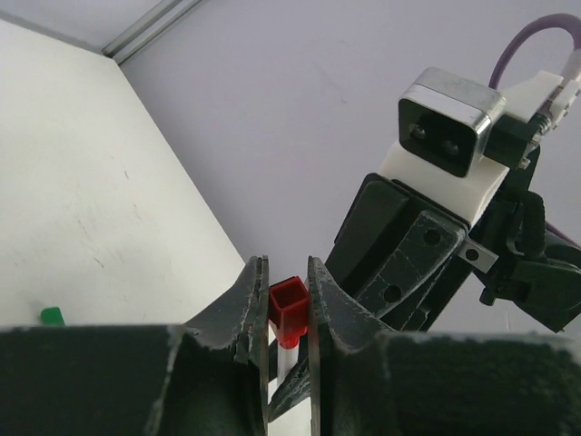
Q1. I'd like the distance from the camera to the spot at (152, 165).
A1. 515 mm

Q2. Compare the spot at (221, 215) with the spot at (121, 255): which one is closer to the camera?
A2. the spot at (121, 255)

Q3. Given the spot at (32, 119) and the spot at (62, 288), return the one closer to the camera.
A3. the spot at (62, 288)

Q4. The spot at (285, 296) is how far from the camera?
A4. 129 mm

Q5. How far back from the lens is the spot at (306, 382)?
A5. 167 mm

